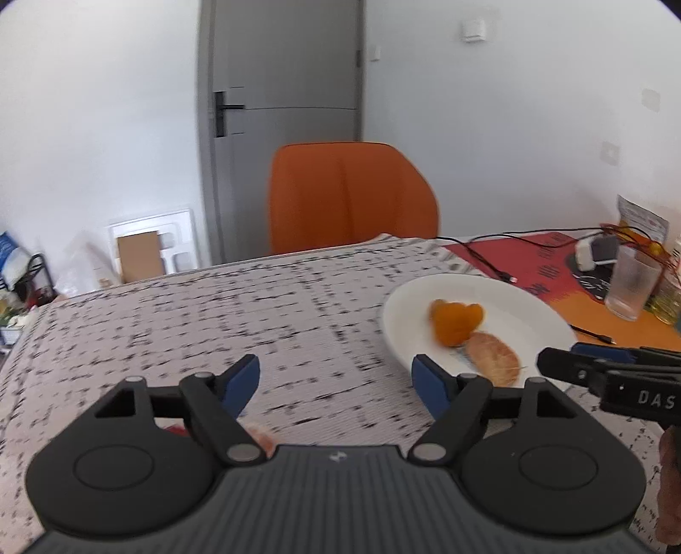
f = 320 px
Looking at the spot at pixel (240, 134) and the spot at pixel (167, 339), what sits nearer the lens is the spot at pixel (167, 339).
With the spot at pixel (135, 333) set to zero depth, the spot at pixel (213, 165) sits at 113 cm.
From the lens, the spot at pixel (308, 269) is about 45 cm away.
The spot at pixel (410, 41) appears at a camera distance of 108 cm.
